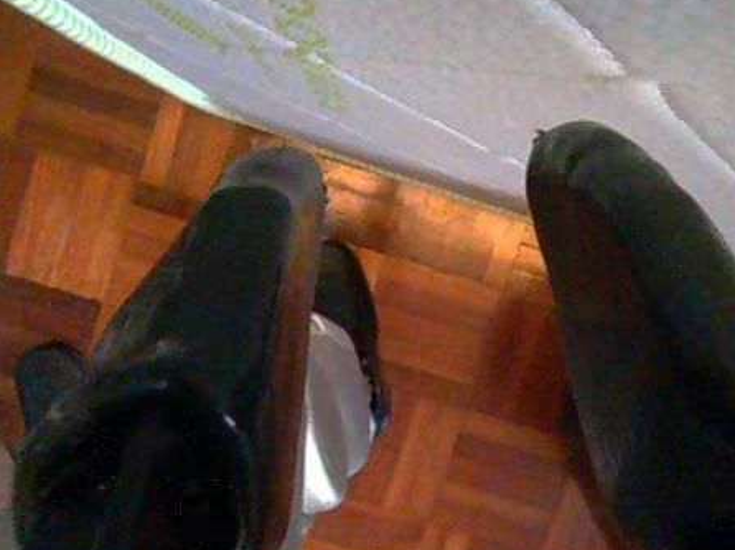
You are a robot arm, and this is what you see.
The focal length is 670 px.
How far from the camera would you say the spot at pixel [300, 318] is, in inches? 3.1
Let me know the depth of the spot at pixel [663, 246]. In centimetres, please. 6.8
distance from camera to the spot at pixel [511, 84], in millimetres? 171
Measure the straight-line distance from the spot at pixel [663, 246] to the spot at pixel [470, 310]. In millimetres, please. 629
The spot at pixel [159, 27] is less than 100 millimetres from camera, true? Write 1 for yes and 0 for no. 0
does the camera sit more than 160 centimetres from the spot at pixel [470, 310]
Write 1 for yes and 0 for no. 0
